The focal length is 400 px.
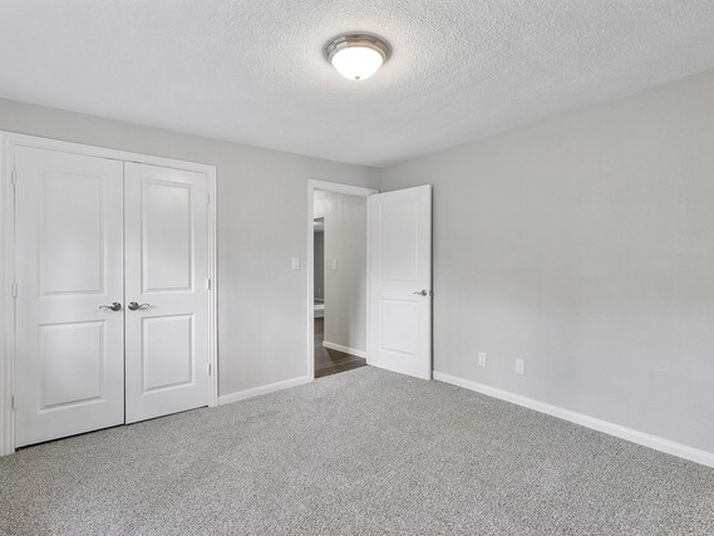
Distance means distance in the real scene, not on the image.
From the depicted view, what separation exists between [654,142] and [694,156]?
24cm

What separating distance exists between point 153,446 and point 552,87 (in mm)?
3464

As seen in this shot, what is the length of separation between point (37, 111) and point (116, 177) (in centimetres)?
59

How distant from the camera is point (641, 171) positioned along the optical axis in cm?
260

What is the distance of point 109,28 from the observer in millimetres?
1833

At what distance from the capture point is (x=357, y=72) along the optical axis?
2.02 metres

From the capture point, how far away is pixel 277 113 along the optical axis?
289cm

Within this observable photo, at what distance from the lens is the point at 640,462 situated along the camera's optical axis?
2.37m

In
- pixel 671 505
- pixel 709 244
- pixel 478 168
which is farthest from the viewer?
pixel 478 168

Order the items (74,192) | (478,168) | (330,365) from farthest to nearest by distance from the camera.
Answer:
(330,365)
(478,168)
(74,192)

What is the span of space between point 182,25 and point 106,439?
2.62 metres

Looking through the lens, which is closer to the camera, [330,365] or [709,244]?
[709,244]

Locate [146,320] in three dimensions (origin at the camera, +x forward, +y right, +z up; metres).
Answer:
(3.05, -1.62, -0.41)

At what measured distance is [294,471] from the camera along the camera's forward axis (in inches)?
90.4

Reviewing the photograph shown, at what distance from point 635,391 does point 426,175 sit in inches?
101

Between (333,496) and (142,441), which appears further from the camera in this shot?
(142,441)

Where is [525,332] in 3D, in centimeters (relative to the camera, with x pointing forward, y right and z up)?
(326, 138, -52)

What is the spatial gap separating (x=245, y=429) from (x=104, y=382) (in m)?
1.08

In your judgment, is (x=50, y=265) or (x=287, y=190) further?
(x=287, y=190)

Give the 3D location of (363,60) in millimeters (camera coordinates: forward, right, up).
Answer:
(1977, 31, 1030)

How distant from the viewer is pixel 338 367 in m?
4.54

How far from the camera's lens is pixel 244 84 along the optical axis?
7.94ft

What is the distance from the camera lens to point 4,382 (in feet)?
8.26
